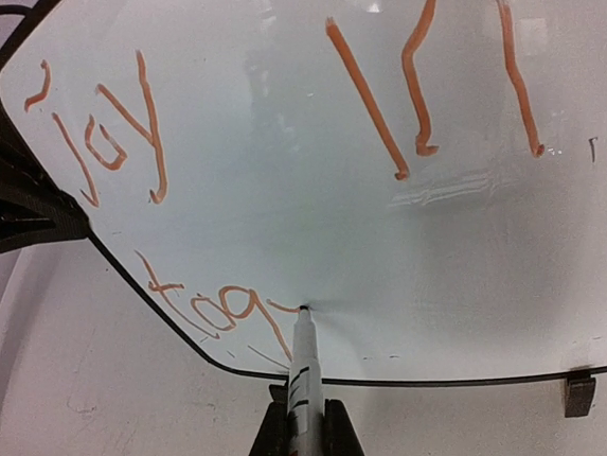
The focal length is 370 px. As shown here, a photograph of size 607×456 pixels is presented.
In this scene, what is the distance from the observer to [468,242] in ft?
0.32

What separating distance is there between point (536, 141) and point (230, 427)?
237 millimetres

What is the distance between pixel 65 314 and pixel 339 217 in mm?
410

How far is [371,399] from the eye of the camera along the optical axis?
0.19 m

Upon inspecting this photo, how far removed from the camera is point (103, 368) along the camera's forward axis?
0.30 metres

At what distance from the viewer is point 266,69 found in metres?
0.08

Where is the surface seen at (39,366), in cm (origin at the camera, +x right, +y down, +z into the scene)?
(-32.6, 16.9, 34.8)

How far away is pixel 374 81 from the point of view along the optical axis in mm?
73

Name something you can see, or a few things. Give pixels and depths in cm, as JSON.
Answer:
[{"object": "white marker", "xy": [303, 400], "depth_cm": 9.2}, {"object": "board", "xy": [296, 187], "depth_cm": 9.9}]

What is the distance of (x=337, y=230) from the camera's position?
4.22 inches

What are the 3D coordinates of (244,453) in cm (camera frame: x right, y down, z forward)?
(-3.9, 14.6, 20.5)

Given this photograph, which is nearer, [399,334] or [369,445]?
[399,334]

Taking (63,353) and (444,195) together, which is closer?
(444,195)

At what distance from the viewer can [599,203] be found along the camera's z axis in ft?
0.25

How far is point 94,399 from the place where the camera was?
0.928 feet

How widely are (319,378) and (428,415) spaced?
0.11 m

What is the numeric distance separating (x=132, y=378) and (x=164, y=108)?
0.27 meters

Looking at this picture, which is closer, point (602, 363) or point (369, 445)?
point (602, 363)
